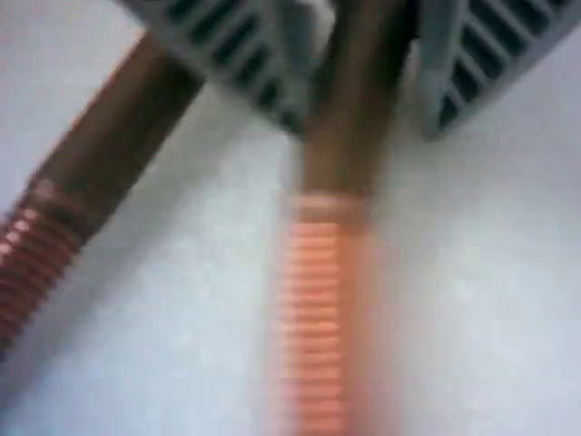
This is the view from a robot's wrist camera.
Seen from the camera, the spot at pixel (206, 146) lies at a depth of 11.9 cm.
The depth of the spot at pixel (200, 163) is 12.0 cm.
